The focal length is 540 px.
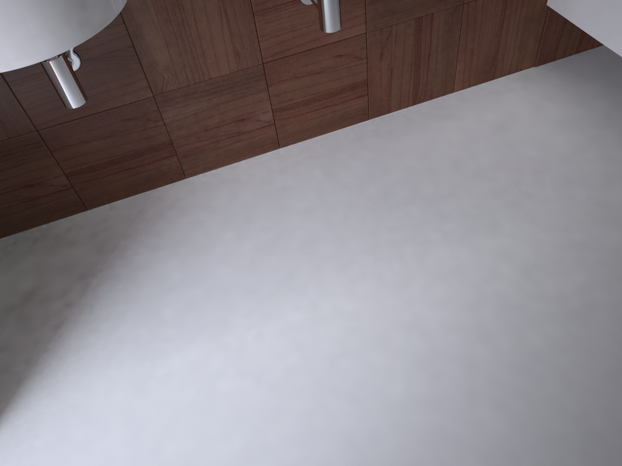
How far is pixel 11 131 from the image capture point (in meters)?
1.40

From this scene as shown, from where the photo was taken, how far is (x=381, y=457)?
3.65 feet

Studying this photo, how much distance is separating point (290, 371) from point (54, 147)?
89 centimetres

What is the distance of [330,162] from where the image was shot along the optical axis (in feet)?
5.56

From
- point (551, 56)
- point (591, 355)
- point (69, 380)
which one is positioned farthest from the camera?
point (551, 56)

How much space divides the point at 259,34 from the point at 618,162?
1.09 metres

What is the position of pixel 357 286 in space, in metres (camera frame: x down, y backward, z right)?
(0.14, -1.39, 0.12)

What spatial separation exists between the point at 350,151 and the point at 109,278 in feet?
2.68

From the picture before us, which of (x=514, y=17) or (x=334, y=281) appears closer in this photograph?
(x=334, y=281)

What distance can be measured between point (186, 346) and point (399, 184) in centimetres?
76

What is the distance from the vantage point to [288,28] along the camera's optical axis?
57.7 inches

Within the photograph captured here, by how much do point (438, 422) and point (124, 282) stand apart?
0.89 metres

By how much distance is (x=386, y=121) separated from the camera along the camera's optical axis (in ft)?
5.88

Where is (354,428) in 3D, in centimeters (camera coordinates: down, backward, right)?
(42, -116, 9)

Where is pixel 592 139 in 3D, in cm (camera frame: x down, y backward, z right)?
(-29, -164, 86)

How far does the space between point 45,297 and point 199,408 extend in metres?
0.58

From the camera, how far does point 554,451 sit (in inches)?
42.7

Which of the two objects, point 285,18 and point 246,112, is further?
point 246,112

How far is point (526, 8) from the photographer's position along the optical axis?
5.57 feet

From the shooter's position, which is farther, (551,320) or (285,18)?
(285,18)

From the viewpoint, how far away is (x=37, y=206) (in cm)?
160

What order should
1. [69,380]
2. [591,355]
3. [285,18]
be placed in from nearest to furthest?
[591,355], [69,380], [285,18]

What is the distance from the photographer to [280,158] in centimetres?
173
